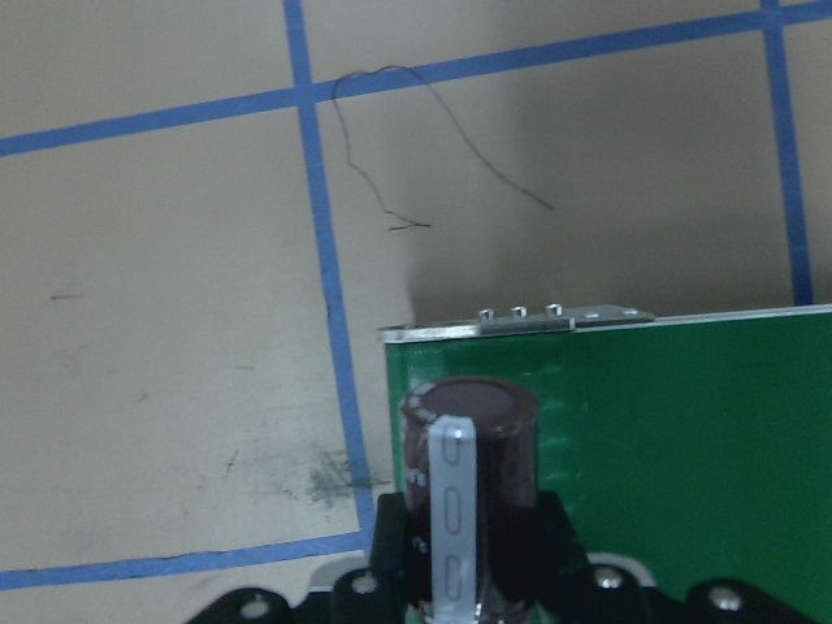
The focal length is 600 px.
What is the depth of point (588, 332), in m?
0.249
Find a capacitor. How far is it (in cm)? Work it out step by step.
Pixel: (489, 412)
Opposite edges: (406, 502), (536, 499)
Size in the image = sqrt((536 - 406)^2 + (502 - 499)^2) = 130 px
Actual size: about 3.0 cm
Depth = focal length * actual size / size in the image = 600 * 3.0 / 130 = 13.8 cm
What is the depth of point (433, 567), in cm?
13.2
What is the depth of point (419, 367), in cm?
25.2
